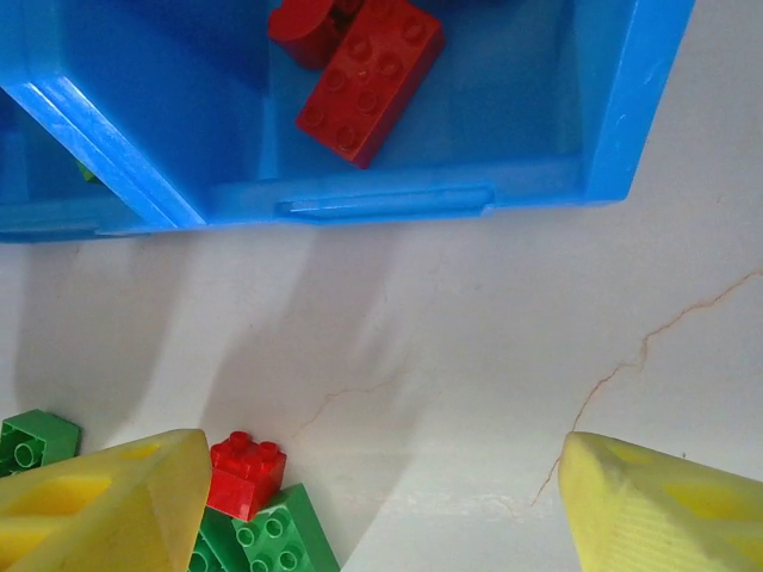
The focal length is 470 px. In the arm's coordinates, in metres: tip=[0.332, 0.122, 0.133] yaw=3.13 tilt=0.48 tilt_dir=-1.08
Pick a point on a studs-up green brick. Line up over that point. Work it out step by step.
Studs-up green brick: pixel (36, 437)
Going straight down, the gripper lands at: (447, 349)
Error right in the image ≈ -0.210 m
Error up in the image ≈ -0.054 m
Image right, in the arm's axes = (cos(yaw), sin(yaw)) = (cos(3.13), sin(3.13)) = (-1.000, 0.012)
Image up, in the arm's axes = (-sin(yaw), cos(yaw)) = (-0.012, -1.000)
Move = error right × image right + error up × image up = -0.210 × (-1.000, 0.012) + (-0.054) × (-0.012, -1.000) = (0.211, 0.051) m
Target = tip + move = (0.332, 0.122) + (0.211, 0.051) = (0.543, 0.173) m
Distance to move = √(0.211² + 0.051²) = 0.217 m
Lined up before the move (within 0.02 m)? 0.217 ≥ 0.02, so no
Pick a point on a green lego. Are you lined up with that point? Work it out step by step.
Green lego: pixel (284, 539)
Going straight down, the gripper lands at: (447, 349)
Error right in the image ≈ -0.072 m
Error up in the image ≈ -0.089 m
Image right, in the arm's axes = (cos(yaw), sin(yaw)) = (cos(3.13), sin(3.13)) = (-1.000, 0.012)
Image up, in the arm's axes = (-sin(yaw), cos(yaw)) = (-0.012, -1.000)
Move = error right × image right + error up × image up = -0.072 × (-1.000, 0.012) + (-0.089) × (-0.012, -1.000) = (0.073, 0.088) m
Target = tip + move = (0.332, 0.122) + (0.073, 0.088) = (0.405, 0.210) m
Distance to move = √(0.073² + 0.088²) = 0.114 m
Lined up (within 0.02 m)? 0.114 ≥ 0.02, so no
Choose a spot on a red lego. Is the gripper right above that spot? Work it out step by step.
Red lego: pixel (247, 470)
Going straight down, the gripper lands at: (447, 349)
Error right in the image ≈ -0.086 m
Error up in the image ≈ -0.056 m
Image right, in the arm's axes = (cos(yaw), sin(yaw)) = (cos(3.13), sin(3.13)) = (-1.000, 0.012)
Image up, in the arm's axes = (-sin(yaw), cos(yaw)) = (-0.012, -1.000)
Move = error right × image right + error up × image up = -0.086 × (-1.000, 0.012) + (-0.056) × (-0.012, -1.000) = (0.087, 0.055) m
Target = tip + move = (0.332, 0.122) + (0.087, 0.055) = (0.419, 0.177) m
Distance to move = √(0.087² + 0.055²) = 0.103 m
Lined up (within 0.02 m)? 0.103 ≥ 0.02, so no
